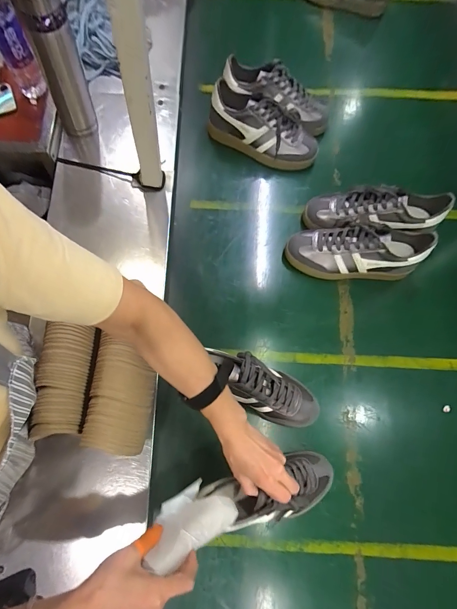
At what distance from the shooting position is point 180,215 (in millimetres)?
747

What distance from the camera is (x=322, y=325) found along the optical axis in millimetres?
668

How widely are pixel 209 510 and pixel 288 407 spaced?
0.24 meters

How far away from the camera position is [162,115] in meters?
0.83

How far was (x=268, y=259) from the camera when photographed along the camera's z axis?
0.74 meters

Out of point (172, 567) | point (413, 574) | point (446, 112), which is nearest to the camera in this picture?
point (172, 567)

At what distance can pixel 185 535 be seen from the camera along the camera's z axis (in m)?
0.32

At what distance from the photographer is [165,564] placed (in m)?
0.29

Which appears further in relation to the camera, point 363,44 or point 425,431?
point 363,44

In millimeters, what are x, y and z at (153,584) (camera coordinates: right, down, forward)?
(-81, 305, 264)

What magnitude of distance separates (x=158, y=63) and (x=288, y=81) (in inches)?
12.75

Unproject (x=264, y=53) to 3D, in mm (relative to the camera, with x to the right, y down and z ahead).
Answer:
(92, -740, 1157)

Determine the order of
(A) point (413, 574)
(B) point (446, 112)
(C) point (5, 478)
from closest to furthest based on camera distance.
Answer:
(C) point (5, 478) < (A) point (413, 574) < (B) point (446, 112)

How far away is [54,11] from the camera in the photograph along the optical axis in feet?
2.01

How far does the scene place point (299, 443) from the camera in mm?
607

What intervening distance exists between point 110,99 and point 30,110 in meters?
0.19

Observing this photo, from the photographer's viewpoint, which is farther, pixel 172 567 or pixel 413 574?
pixel 413 574

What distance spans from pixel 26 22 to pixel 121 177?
26.6 cm

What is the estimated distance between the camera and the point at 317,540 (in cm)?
49.2

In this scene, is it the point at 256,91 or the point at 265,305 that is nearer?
the point at 265,305

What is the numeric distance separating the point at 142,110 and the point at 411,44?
0.84 m

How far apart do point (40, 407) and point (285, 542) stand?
47.7 cm

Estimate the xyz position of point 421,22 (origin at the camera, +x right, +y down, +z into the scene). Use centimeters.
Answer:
(48.2, -69.1, 103.3)
